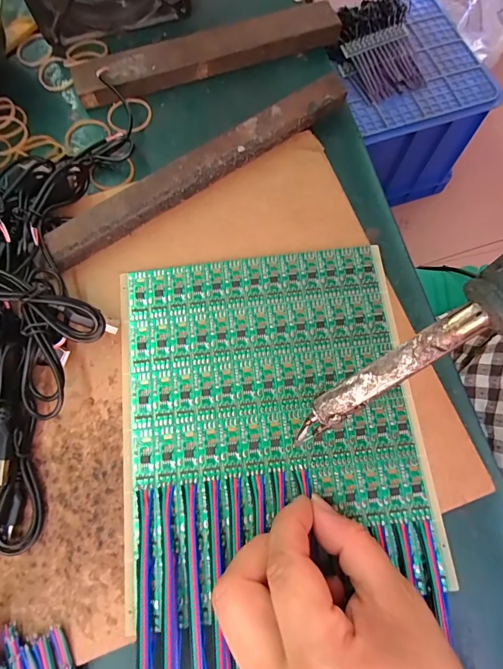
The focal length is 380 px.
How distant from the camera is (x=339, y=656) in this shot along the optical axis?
129 millimetres

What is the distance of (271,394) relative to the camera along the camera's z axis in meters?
0.221

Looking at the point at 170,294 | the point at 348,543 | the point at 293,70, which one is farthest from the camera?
the point at 293,70

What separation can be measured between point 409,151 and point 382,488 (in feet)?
3.078

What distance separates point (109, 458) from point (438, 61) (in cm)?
111.6

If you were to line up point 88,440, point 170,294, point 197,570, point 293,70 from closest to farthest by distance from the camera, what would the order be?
1. point 197,570
2. point 88,440
3. point 170,294
4. point 293,70

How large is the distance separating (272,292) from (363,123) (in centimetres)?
79.2

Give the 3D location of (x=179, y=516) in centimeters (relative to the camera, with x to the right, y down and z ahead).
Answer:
(-3.8, 9.6, 20.3)

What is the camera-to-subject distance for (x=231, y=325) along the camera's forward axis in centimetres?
23.3

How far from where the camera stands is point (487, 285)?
152mm

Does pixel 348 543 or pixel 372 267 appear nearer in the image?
pixel 348 543

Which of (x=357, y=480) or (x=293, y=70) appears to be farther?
(x=293, y=70)

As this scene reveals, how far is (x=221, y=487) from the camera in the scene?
20.7cm

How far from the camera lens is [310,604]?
0.466 feet

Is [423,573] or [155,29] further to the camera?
[155,29]

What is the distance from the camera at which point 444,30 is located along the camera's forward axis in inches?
36.55

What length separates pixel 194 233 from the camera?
0.253 m

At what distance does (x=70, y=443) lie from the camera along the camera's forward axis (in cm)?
21.7

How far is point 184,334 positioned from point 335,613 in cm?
15.5

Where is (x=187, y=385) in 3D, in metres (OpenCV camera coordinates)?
(-0.037, 0.030, 0.223)

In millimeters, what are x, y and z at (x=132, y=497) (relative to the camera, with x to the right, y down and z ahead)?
(-64, 88, 207)

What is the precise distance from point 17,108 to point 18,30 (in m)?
0.081

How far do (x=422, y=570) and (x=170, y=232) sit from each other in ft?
0.790
